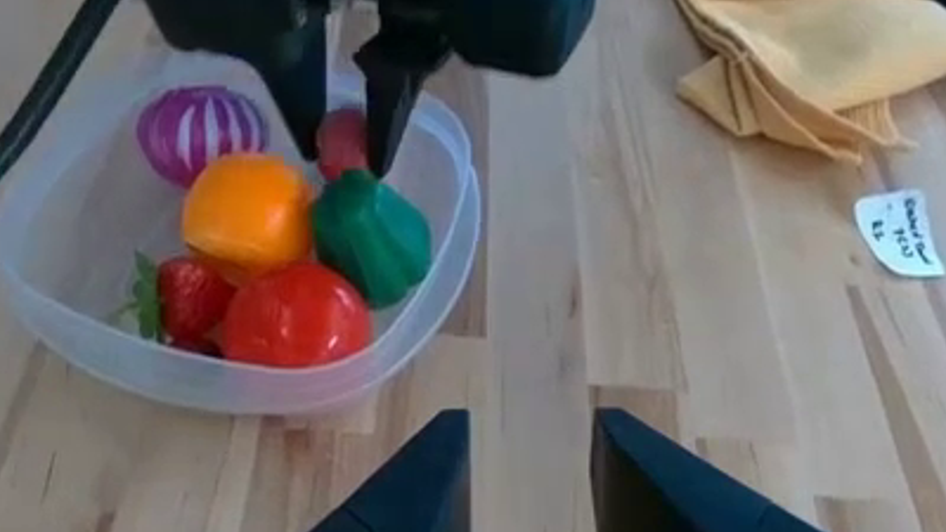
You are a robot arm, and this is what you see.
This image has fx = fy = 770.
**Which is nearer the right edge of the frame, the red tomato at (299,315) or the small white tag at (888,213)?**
the small white tag

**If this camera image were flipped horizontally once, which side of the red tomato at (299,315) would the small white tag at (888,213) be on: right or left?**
left

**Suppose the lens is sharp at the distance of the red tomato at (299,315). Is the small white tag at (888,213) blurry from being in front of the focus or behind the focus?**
behind the focus

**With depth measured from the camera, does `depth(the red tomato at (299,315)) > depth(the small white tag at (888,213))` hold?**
no

